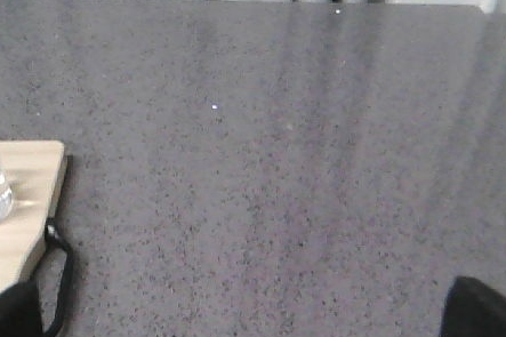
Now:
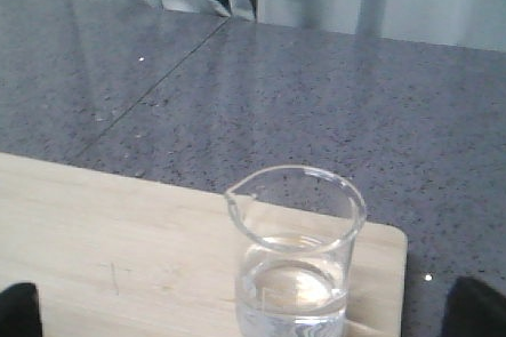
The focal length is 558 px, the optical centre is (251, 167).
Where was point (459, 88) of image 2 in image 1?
[130, 33]
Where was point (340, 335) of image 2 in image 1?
[11, 209]
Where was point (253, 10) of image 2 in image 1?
out of view
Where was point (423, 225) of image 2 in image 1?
[86, 136]
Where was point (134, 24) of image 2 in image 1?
out of view
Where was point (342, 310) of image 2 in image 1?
[5, 193]
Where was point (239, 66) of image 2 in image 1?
out of view
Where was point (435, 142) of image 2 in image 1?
[105, 77]
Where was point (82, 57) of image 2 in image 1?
out of view
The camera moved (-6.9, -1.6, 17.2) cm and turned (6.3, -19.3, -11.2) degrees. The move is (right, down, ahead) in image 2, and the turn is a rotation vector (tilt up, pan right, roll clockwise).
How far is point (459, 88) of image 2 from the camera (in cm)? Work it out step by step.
In image 1: (130, 33)
Lens distortion: small
Without the rotation = (130, 33) rotated by (-6.3, 19.3, 11.2) degrees = (341, 95)
Disparity in x = 341 - 459 = -118 px
Pixels from centre = 341 - 251 = 90 px
Depth = (focal length · move right - pixels from centre · move ahead) / disparity = (558 · (-6.9) - 90 · 17.2) / (-118) = (-3850.2 - 1548) / (-118) = -5398.2 / (-118) = 45.7 cm
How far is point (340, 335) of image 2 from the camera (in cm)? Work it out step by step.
In image 1: (11, 209)
Lens distortion: small
Without the rotation = (11, 209) rotated by (-6.3, 19.3, 11.2) degrees = (201, 239)
Disparity in x = 201 - 340 = -139 px
Pixels from centre = 201 - 251 = -50 px
Depth = (focal length · move right - pixels from centre · move ahead) / disparity = (558 · (-6.9) - (-50) · 17.2) / (-139) = (-3850.2 - (-860)) / (-139) = -2990.2 / (-139) = 21.5 cm
